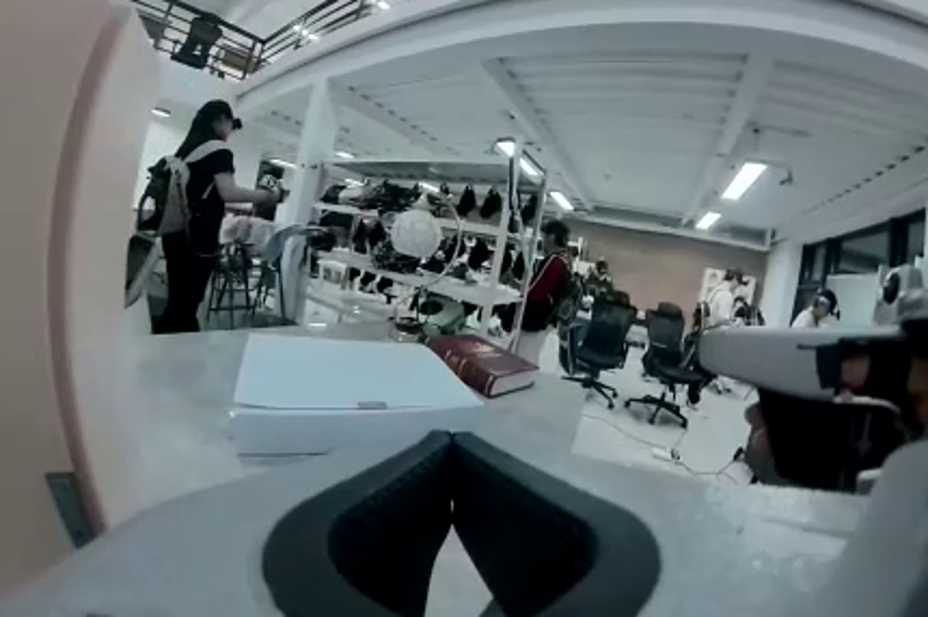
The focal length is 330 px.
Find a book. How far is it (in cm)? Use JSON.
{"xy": [490, 361], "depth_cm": 67.2}
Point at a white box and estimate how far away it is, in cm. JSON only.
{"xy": [352, 385], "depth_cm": 41.8}
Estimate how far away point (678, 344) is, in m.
2.913
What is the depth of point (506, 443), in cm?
45.0
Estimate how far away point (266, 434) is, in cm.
31.2
